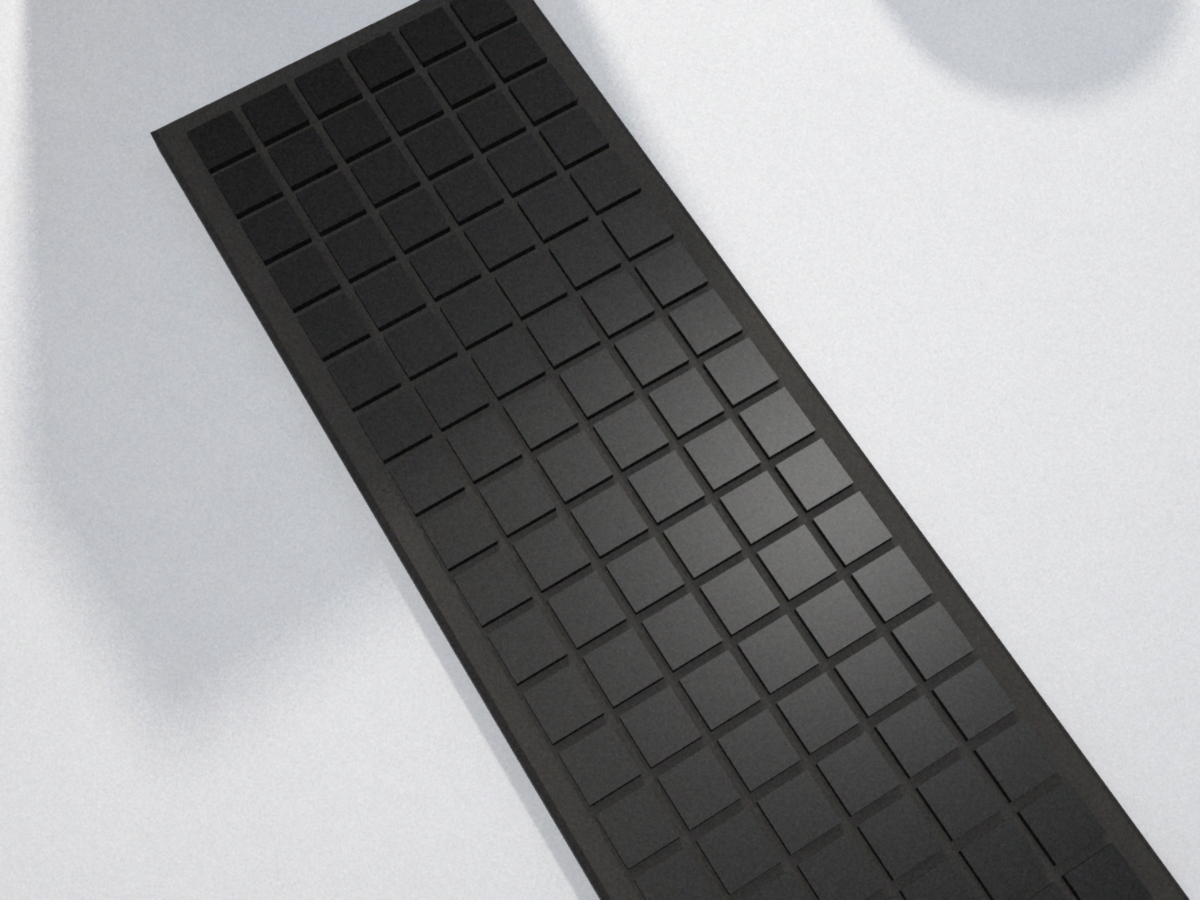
What is the depth value of the keyboard at (631, 490)? A rough figure will do. Depth: 0.43 metres.
Depth estimate for the spot at (710, 682), please. A rough figure will do. Depth: 0.41 metres.
Find the depth of the spot at (778, 753). A rough figure will do. It's about 0.40 metres away.
how far away is the spot at (122, 165) from the keyboard at (631, 490)
A rough figure will do. approx 0.20 metres
Need depth of the spot at (175, 44) from the camera. A rough figure will do. Around 0.50 metres.
What's the z-distance of the spot at (729, 289) from the camera? A rough figure will do. 0.45 metres from the camera.
How far is the spot at (528, 329) from where the picture was taken? A rough figure will do. Looks like 0.45 metres.
